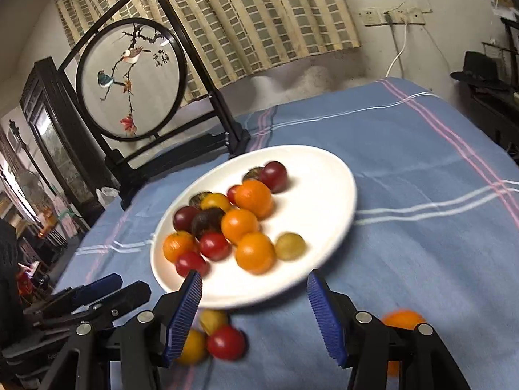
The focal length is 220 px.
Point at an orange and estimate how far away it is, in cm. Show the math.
Pixel: (254, 253)
Edges: (238, 244), (274, 262)
Span in pixels = √((274 - 238)² + (262 - 244)²) = 40 px
True span ≈ 3.7 cm
Depth = focal length × true span / span in pixels = 220 × 3.7 / 40 = 20.4 cm
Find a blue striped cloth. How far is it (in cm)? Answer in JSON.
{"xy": [442, 240], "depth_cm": 14.8}
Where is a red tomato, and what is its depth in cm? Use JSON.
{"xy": [226, 344], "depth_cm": 15.1}
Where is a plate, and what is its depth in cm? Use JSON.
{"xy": [317, 206], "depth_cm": 24.2}
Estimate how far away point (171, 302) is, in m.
0.086
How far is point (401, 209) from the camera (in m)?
0.196
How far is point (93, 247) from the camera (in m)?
0.438
